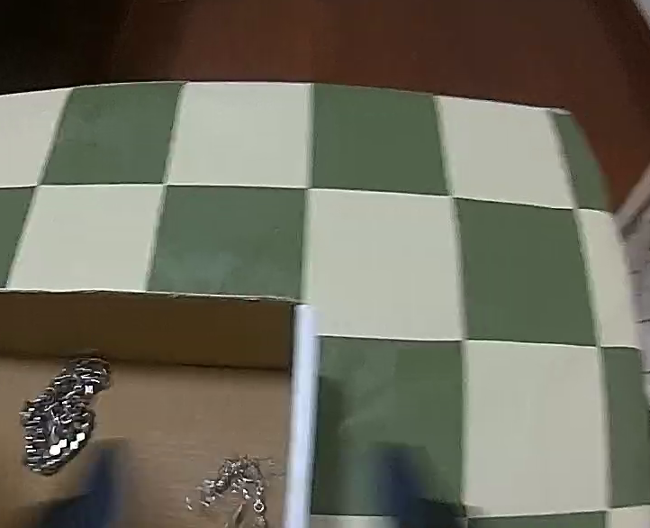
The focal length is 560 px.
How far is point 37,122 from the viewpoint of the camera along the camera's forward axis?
310 millimetres

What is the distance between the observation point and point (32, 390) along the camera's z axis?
23.2cm

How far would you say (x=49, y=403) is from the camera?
0.226m

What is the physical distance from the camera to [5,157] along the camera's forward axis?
297 mm

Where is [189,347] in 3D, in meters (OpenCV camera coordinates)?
(-0.056, 0.034, 0.223)

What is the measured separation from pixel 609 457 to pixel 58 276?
29.4 cm

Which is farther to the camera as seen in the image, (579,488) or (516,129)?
(516,129)

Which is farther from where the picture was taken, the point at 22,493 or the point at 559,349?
the point at 559,349

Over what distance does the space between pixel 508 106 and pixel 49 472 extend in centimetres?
33.1

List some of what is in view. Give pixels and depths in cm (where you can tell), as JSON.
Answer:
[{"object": "green-and-white checkered table", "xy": [236, 203], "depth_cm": 28.7}, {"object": "open cardboard box", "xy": [109, 307], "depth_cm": 19.0}, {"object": "thin silver necklace", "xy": [240, 496]}, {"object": "dark silver chain bracelet", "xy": [62, 414]}]

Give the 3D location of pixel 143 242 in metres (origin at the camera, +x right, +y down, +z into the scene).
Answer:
(-0.092, -0.012, 0.274)

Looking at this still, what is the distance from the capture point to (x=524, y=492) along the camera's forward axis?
22.7 cm

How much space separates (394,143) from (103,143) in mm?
168

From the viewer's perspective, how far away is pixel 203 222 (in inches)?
11.07

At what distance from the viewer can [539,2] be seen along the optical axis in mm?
1153

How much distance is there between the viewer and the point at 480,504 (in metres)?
0.224

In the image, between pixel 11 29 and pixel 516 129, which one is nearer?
pixel 516 129

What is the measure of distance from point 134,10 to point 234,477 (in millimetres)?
1113
